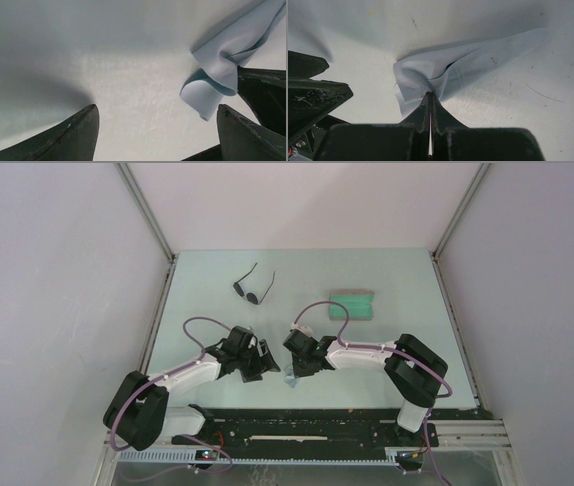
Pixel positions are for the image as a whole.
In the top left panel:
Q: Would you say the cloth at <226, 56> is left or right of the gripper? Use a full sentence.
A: To reach the cloth at <226, 56>, the hand has to go right.
